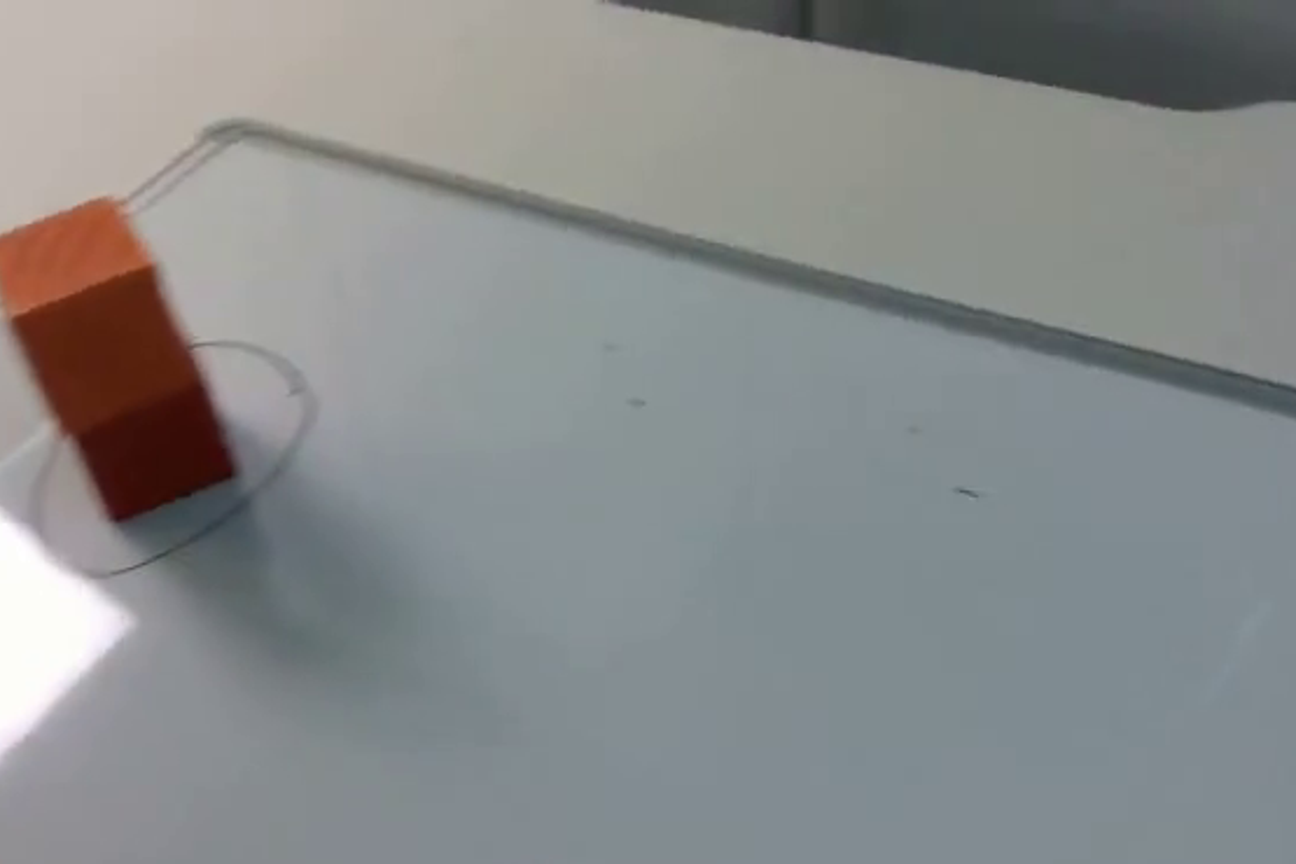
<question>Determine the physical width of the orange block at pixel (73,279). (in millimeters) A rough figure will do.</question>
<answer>48 mm</answer>
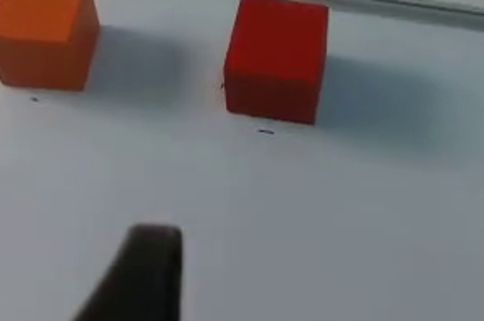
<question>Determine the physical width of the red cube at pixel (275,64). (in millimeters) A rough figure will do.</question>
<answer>51 mm</answer>
